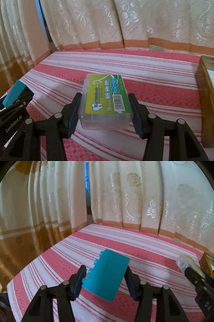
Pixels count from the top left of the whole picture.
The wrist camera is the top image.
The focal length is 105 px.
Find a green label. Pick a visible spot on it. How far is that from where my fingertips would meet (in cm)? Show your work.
Where the fingertips would meet: pixel (105, 96), depth ≈ 12.9 cm
Green label: pixel (107, 100), depth ≈ 10.0 cm
Ahead = object depth - fingertip depth = 10.0 - 12.9 = -2.9 cm
Right of the fingertips ≈ 0.2 cm
Down from the fingertips ≈ -0.4 cm
Distance = √(ahead² + right² + down²) = √((-2.9)² + 0.2² + (-0.4)²) = 2.9 cm
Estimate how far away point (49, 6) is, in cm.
38.9
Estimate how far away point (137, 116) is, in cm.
7.9
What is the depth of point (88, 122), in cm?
8.6
